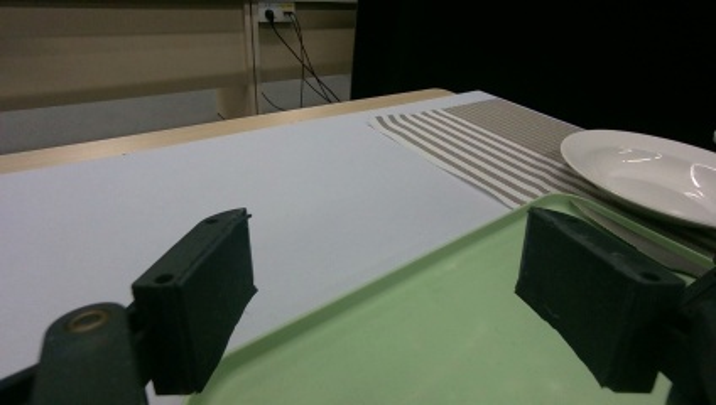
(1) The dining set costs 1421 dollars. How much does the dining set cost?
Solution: The dining set costs 1421 dollars.
(2) Say the depth of the tray seen at (423, 338). Round it.
Solution: It's roughly 0.23 meters from the lens.
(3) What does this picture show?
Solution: A robot gripper's two dark jaws are over a table with a green tray, a striped placemat and a white plate on it.
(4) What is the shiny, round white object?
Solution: A plate
